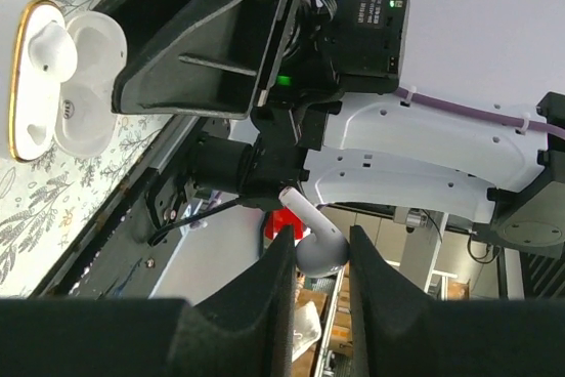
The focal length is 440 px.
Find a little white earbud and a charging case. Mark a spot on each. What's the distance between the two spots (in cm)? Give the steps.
Little white earbud: pixel (50, 44), depth ≈ 13.5 cm
Charging case: pixel (27, 65), depth ≈ 13.4 cm
Gap in the image plane ≈ 0.9 cm
Depth gap = 13.5 - 13.4 = 0.1 cm
Total distance = √(gap in the image plane² + depth gap²) = √(0.9² + 0.1²) = 0.9 cm
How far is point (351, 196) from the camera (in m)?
0.463
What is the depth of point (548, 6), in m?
0.619
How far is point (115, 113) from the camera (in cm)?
15.9
